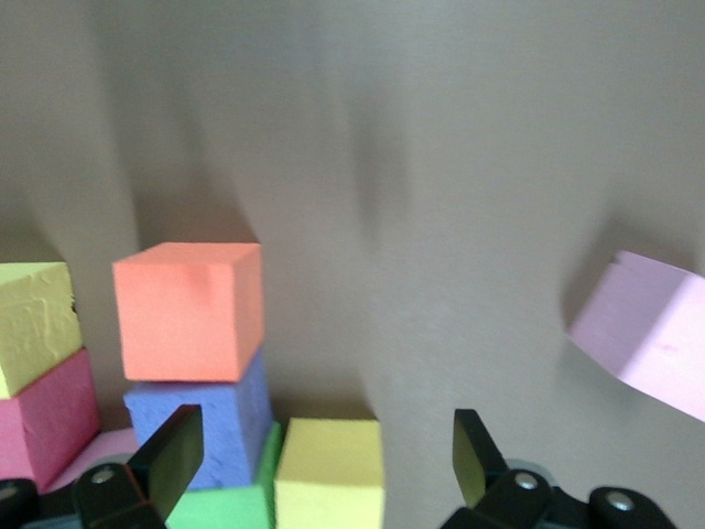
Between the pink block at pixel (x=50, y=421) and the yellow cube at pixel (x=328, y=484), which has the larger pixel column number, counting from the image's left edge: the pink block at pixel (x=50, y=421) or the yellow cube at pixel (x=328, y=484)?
the yellow cube
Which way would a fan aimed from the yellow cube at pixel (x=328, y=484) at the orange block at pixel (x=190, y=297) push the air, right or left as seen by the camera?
left
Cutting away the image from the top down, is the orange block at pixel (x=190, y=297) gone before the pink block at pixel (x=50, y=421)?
yes
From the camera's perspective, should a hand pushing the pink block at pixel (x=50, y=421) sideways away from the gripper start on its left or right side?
right
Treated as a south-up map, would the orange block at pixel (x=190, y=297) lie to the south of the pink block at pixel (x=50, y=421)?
yes
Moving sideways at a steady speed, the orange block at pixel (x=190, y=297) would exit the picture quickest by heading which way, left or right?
left
